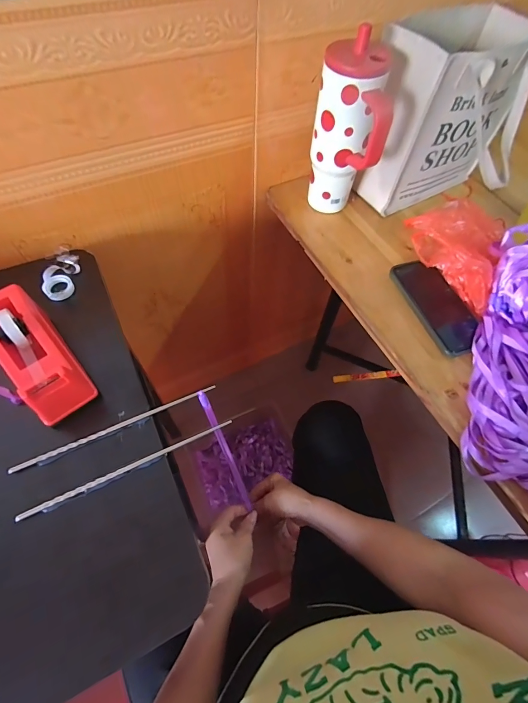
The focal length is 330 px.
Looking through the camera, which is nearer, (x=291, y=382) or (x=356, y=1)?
(x=356, y=1)

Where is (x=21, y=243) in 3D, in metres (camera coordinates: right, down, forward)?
(-0.362, -0.162, 0.499)

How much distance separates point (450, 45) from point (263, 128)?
332mm

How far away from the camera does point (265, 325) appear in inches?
45.00

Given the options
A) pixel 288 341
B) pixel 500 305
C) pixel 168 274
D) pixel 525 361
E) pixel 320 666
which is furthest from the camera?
pixel 288 341

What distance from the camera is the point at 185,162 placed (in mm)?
518

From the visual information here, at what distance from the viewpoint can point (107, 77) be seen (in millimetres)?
391

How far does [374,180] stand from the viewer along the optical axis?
580 mm

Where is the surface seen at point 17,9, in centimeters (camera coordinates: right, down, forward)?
(-23.8, -33.1, 32.3)

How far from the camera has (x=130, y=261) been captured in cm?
61.8

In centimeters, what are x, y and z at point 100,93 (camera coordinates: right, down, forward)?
(-19.6, -30.9, 40.0)

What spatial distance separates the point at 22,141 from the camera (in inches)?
15.89

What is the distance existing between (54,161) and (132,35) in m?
0.177

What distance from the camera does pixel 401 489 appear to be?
106.9 centimetres

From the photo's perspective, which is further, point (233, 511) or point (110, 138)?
point (233, 511)

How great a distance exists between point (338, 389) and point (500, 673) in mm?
969

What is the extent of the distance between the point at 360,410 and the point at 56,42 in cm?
109.0

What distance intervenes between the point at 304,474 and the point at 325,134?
598 millimetres

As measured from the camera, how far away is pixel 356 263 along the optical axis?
0.545 metres

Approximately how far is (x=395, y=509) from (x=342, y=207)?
3.140 ft

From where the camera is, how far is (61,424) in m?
0.387

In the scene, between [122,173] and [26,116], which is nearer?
[26,116]

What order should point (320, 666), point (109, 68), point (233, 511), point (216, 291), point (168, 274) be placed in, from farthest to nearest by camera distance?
point (216, 291) → point (168, 274) → point (233, 511) → point (109, 68) → point (320, 666)
